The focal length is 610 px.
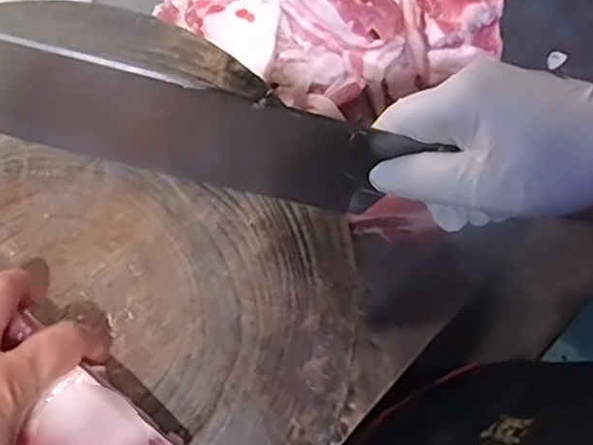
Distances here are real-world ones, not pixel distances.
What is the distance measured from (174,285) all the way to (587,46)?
44.3cm

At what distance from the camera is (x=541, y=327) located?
1306 mm

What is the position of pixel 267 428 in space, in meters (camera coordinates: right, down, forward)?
(-0.017, 0.112, 0.350)

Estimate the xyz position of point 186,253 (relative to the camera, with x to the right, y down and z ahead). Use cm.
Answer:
(-6.8, 1.9, 37.9)

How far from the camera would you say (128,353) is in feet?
1.168

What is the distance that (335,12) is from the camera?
52.5cm

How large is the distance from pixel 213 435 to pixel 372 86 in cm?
33.0

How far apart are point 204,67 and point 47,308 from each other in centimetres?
19.1

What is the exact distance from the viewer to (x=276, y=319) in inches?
14.63

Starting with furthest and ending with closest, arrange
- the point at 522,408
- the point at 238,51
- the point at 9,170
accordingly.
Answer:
the point at 238,51 → the point at 9,170 → the point at 522,408

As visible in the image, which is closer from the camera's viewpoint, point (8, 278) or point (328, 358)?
point (8, 278)

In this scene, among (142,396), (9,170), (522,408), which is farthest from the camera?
(9,170)

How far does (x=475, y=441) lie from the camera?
29.6 centimetres

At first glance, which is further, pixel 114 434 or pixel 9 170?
pixel 9 170

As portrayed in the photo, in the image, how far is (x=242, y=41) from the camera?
0.520 metres

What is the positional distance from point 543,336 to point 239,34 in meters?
1.039

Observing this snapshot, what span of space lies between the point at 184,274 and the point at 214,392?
71 mm

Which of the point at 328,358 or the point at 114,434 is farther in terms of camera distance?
the point at 328,358

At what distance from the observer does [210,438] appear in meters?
0.344

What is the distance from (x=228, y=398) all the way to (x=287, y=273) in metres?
0.080

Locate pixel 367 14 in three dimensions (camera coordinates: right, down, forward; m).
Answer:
(0.061, -0.179, 0.520)

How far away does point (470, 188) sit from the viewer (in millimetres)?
288

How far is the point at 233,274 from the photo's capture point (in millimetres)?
379
